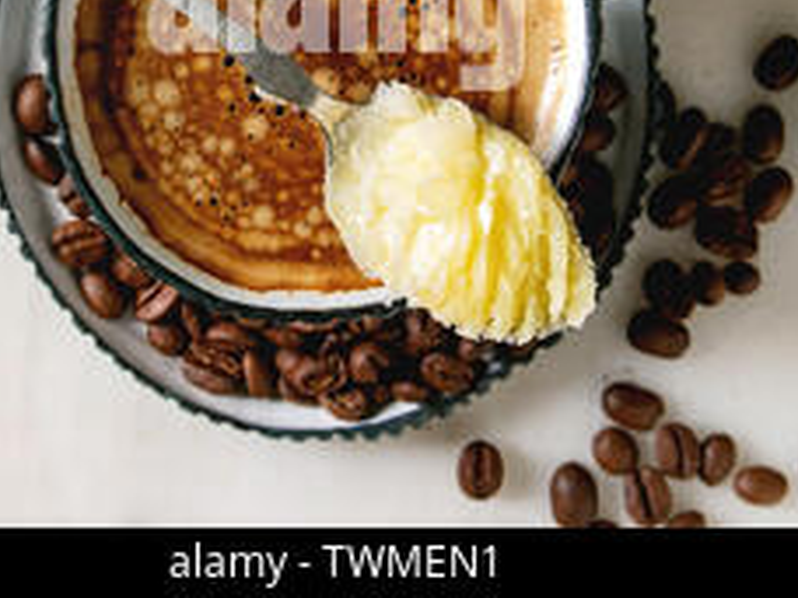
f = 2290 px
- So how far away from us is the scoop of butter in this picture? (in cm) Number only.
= 42.0
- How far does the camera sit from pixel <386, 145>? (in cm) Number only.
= 42.6
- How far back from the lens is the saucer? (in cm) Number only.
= 47.3
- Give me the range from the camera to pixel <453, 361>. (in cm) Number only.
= 47.3
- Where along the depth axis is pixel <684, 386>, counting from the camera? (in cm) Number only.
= 50.5
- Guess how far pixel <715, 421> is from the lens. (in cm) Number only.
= 50.8
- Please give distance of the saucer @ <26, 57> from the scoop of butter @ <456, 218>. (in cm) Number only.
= 10.5
